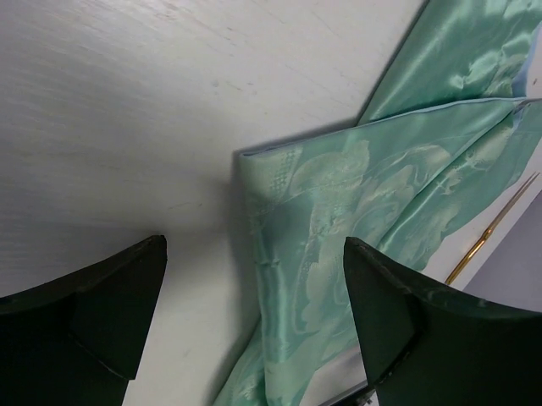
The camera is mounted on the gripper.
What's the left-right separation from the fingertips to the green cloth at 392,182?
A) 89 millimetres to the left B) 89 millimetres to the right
B
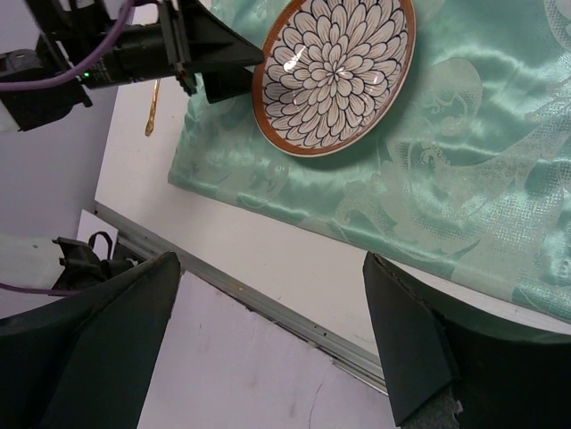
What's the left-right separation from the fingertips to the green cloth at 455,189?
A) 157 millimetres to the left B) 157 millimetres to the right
B
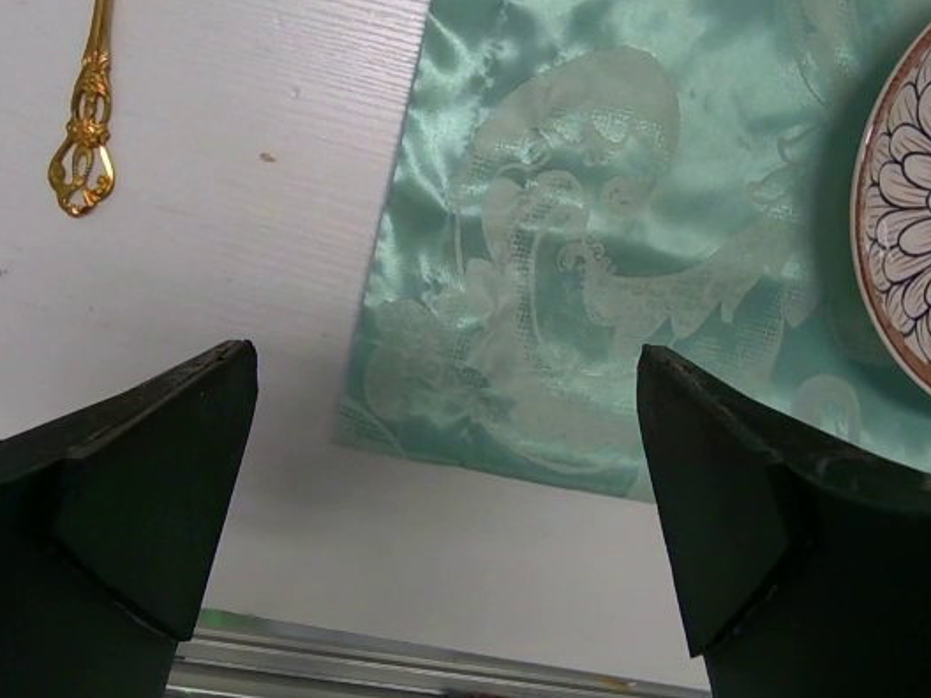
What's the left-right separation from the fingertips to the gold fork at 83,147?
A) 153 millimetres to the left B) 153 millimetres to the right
A
